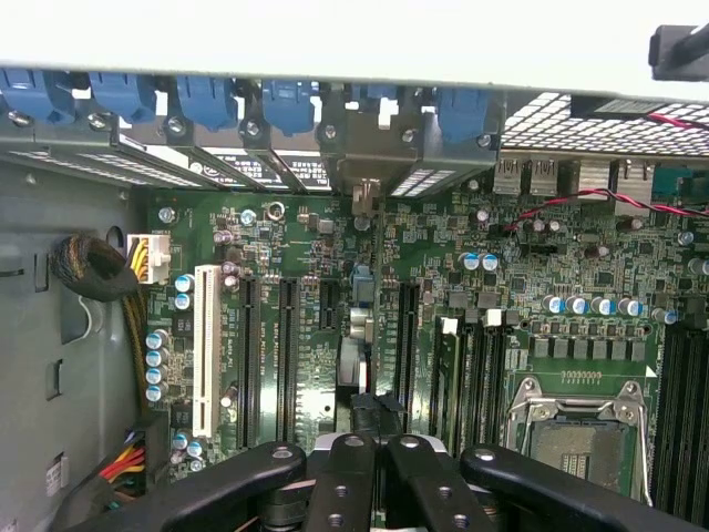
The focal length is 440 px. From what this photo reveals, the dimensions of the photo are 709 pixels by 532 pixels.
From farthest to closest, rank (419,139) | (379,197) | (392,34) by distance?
(379,197)
(419,139)
(392,34)

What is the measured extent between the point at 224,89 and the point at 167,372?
0.561 feet

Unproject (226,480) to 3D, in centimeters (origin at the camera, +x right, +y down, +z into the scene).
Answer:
(-2.6, 4.2, 8.8)

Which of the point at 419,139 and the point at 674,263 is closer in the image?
the point at 419,139

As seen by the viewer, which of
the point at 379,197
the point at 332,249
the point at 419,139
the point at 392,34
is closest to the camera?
the point at 392,34

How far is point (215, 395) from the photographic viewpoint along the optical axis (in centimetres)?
22.1

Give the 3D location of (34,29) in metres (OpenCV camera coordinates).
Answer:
(-0.053, -0.040, 0.072)

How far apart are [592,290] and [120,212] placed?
0.796 ft

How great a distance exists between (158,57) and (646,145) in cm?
18.5

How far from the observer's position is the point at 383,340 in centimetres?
22.9

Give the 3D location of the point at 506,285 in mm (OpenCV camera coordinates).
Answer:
(80, 7, 228)

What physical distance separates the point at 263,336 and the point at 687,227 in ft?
0.757

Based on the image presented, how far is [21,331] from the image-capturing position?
0.151 m

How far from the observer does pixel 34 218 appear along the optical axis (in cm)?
15.3

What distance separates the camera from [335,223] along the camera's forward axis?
225 millimetres

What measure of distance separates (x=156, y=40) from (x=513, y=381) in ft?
0.723

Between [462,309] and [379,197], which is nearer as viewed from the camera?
[379,197]

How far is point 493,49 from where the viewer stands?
0.074 metres

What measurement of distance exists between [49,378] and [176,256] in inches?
3.16

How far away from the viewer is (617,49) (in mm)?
74

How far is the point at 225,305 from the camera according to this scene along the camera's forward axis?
22.5cm

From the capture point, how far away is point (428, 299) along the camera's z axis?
22.7 centimetres
